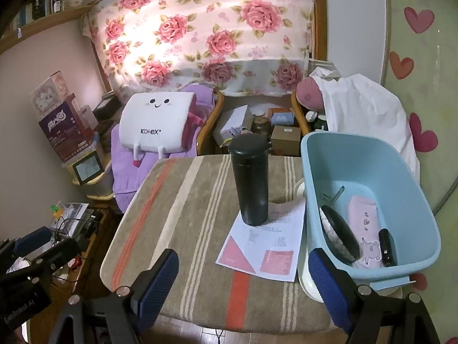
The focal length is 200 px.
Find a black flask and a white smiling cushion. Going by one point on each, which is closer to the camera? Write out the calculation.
Black flask: at (248, 149), depth ≈ 30.4 cm
White smiling cushion: at (153, 123), depth ≈ 76.3 cm
Depths: 30.4 < 76.3
Answer: black flask
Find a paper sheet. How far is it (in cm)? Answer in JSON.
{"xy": [266, 251], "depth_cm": 40.0}
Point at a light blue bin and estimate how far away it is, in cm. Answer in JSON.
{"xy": [370, 169], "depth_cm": 44.0}
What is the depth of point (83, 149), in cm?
75.5
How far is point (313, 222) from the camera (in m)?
0.258
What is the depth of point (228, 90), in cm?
102.5
